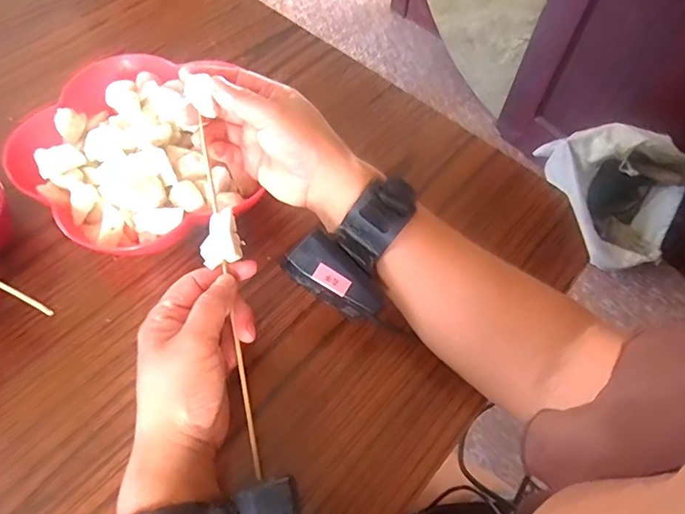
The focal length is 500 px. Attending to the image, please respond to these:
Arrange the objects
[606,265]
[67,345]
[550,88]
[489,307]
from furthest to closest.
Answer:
[550,88] > [606,265] > [67,345] > [489,307]

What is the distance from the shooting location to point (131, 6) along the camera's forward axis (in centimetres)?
54.8

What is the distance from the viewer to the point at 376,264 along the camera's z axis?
1.117ft

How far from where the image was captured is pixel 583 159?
1067 millimetres

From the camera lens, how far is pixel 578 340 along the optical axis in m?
0.30

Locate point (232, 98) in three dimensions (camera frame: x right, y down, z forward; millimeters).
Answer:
(-74, -107, 337)

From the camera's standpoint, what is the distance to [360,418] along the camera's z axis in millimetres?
334

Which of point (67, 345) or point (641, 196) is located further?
point (641, 196)

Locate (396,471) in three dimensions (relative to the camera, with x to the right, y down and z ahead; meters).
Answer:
(0.035, 0.139, 0.322)

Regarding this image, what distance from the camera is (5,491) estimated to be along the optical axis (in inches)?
11.94

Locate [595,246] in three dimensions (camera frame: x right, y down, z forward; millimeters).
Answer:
(590, -25, 1151)

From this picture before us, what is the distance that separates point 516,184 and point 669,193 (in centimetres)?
89.8

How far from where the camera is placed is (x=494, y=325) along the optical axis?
30.7 centimetres

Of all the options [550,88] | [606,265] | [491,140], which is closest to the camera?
[606,265]

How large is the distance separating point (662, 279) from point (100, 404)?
132.9 cm

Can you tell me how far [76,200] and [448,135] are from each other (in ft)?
1.07

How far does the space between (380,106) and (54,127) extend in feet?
0.96

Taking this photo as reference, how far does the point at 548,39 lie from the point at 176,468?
1.36 meters

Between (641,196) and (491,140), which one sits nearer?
(641,196)

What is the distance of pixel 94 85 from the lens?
443 millimetres

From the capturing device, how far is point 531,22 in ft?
4.22

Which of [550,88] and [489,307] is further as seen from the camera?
[550,88]

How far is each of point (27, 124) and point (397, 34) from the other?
1.62m
